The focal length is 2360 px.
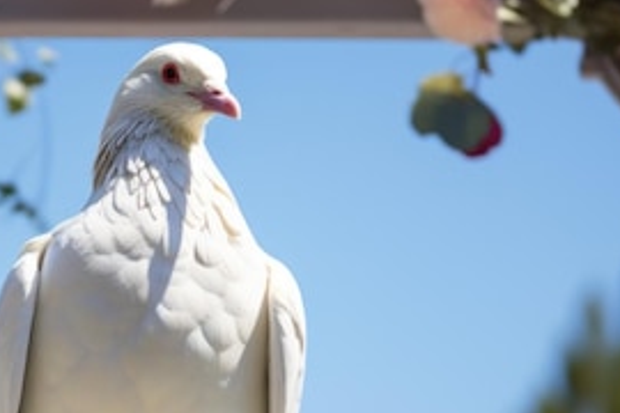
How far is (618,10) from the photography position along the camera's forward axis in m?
3.56

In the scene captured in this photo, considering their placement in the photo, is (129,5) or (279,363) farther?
(129,5)

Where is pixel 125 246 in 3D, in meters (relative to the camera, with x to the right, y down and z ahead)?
(-0.18, 0.04, 2.23)

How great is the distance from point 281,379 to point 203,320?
0.12 metres

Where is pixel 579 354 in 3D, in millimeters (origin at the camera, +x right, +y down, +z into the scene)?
(969, 534, 8557)

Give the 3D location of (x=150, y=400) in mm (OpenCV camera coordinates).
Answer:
(-150, 183, 2212)

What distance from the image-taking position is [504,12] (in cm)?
347

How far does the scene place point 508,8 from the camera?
3.50m

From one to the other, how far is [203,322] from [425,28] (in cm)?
145

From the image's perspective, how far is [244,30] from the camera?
11.8 ft

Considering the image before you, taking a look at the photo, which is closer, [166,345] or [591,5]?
[166,345]

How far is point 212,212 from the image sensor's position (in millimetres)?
2313

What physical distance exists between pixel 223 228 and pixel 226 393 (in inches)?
6.6

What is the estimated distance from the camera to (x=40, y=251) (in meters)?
2.32

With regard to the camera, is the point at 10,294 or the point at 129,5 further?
the point at 129,5

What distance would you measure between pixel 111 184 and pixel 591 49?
1434 mm

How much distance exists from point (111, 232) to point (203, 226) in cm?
10

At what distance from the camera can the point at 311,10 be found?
3593 millimetres

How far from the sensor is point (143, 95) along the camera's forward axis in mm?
2358

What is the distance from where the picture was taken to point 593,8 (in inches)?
141

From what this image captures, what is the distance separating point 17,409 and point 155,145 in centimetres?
29
